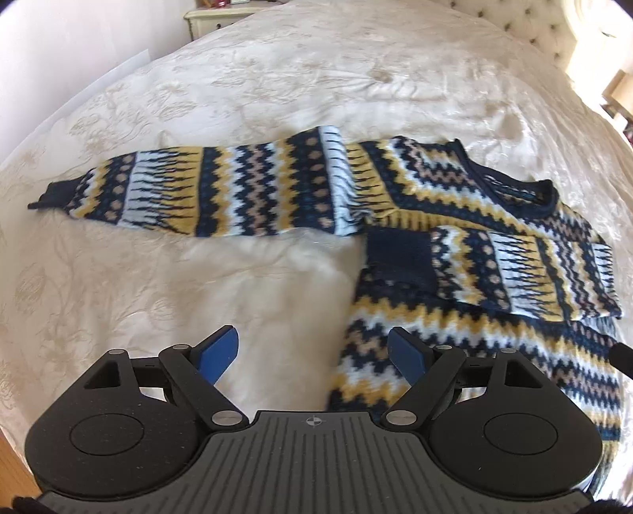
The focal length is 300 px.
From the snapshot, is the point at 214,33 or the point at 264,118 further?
the point at 214,33

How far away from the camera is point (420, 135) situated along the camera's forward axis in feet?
1.202

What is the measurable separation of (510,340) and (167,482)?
0.278 m

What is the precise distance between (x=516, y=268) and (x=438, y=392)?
0.270 meters

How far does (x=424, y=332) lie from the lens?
0.223 m

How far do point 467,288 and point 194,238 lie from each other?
0.847ft

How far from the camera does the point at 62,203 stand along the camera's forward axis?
0.234m

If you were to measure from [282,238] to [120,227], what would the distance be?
16.5 centimetres

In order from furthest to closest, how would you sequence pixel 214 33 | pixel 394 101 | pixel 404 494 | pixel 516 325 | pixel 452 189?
1. pixel 214 33
2. pixel 394 101
3. pixel 452 189
4. pixel 516 325
5. pixel 404 494

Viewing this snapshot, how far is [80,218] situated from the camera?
0.233 m

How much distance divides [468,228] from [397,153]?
0.417 ft

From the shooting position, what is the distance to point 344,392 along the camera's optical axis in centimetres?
18.9

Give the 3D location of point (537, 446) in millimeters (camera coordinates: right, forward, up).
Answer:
(49, 41, -40)

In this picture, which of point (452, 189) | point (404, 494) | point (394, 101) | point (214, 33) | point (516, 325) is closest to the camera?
point (404, 494)

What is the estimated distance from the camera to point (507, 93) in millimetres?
559

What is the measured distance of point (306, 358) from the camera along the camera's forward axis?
21.3 cm

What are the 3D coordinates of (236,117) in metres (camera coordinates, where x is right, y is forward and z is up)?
(-0.102, 0.350, 0.196)

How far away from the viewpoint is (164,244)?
254mm

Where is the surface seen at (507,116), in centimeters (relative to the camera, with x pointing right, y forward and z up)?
(39.8, 45.5, 30.4)

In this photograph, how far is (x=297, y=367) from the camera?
0.208 metres

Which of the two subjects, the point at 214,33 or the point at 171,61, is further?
the point at 214,33

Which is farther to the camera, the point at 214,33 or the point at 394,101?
the point at 214,33

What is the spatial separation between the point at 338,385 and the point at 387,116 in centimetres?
36.6
